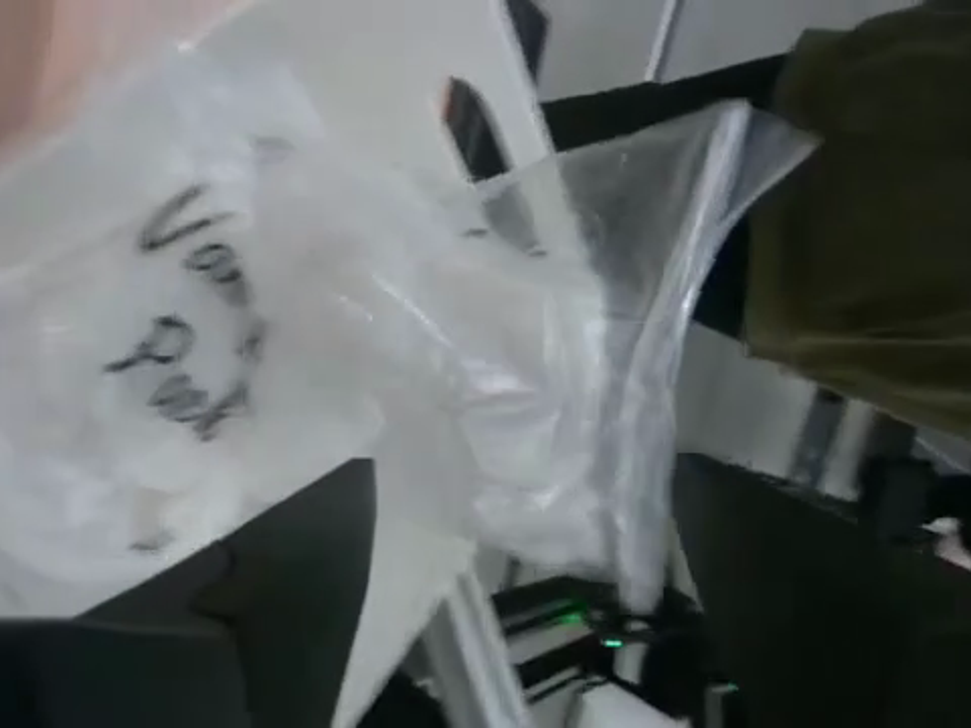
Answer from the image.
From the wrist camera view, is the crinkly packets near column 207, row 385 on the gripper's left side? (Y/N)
Y
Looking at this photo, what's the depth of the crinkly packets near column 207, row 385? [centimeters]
Somewhere near 18.2 centimeters.
